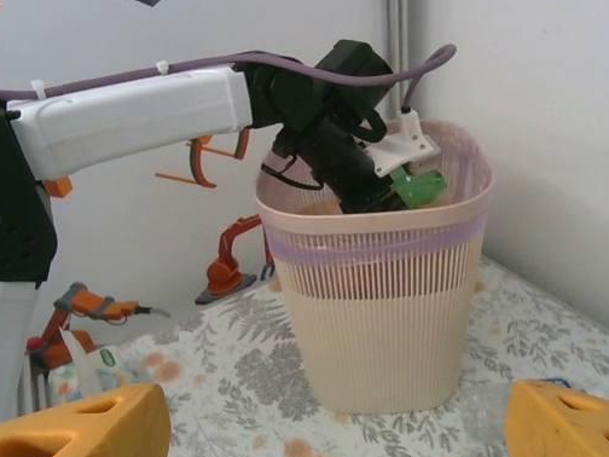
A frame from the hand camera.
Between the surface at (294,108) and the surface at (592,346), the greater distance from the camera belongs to the surface at (592,346).
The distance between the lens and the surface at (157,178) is 767mm.
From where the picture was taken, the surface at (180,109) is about 399mm away.
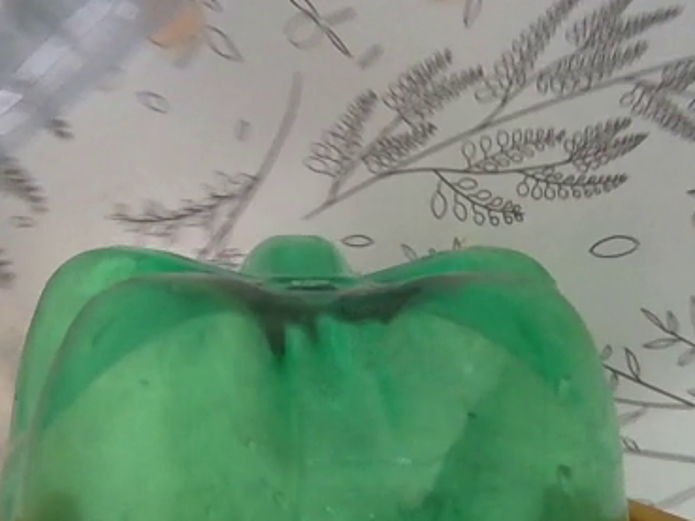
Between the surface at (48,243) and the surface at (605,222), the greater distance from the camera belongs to the surface at (48,243).
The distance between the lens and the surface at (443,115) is 143mm.
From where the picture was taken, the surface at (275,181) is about 152mm away.
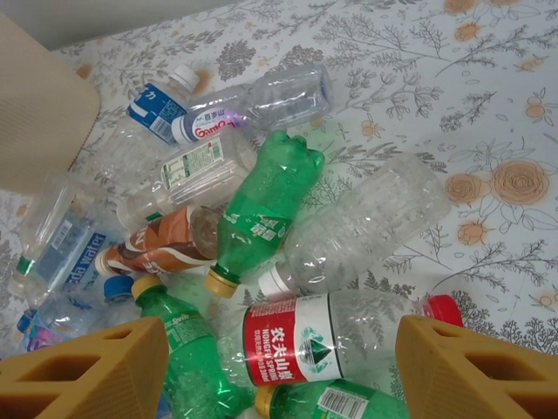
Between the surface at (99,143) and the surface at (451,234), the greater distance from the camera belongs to the surface at (99,143).
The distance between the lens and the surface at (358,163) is 334mm.
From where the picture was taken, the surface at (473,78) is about 315mm away.
